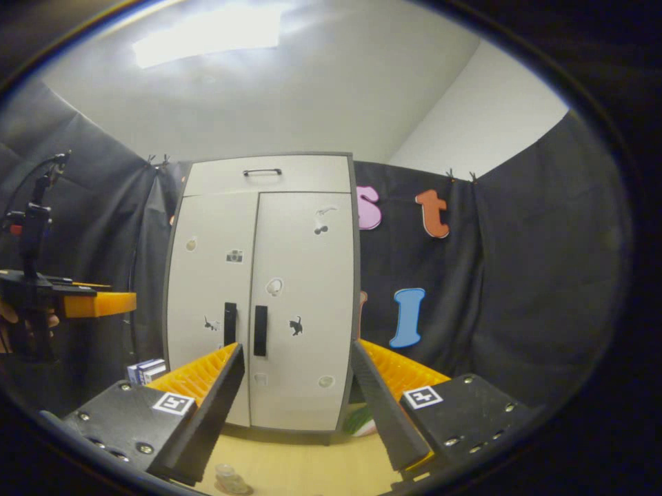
[request] Of the two, the surface at (x=144, y=177) and the surface at (x=174, y=333), which is closest to the camera?
A: the surface at (x=144, y=177)
B: the surface at (x=174, y=333)
[reply] B: the surface at (x=174, y=333)
[request] Of the two, the surface at (x=165, y=311) and the surface at (x=466, y=153), which is closest to the camera?
A: the surface at (x=466, y=153)
B: the surface at (x=165, y=311)
[reply] B: the surface at (x=165, y=311)
[request] Of the two, the surface at (x=269, y=406) and the surface at (x=248, y=129), which is closest to the camera?
A: the surface at (x=269, y=406)
B: the surface at (x=248, y=129)
[reply] A: the surface at (x=269, y=406)
[request] From this vantage point, how far off is the surface at (x=297, y=217)?
A: 57.7 centimetres
B: 116.5 centimetres
C: 28.5 centimetres
[reply] A: 57.7 centimetres
